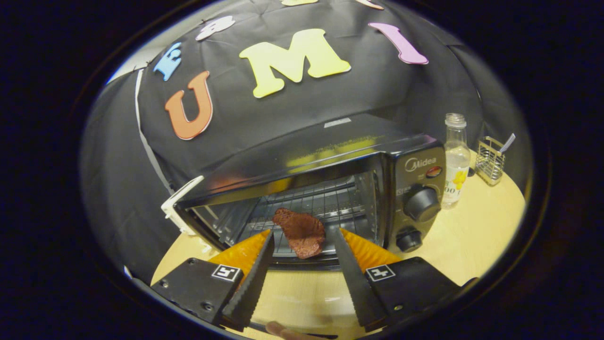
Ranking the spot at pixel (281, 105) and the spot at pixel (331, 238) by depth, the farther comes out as the spot at pixel (281, 105).
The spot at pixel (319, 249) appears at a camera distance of 20.2 cm.
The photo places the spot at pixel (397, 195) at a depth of 11.2 cm.
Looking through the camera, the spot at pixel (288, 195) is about 38.4 cm away.
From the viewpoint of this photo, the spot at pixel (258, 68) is 40.2 cm away.
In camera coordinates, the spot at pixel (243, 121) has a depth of 49.1 cm.
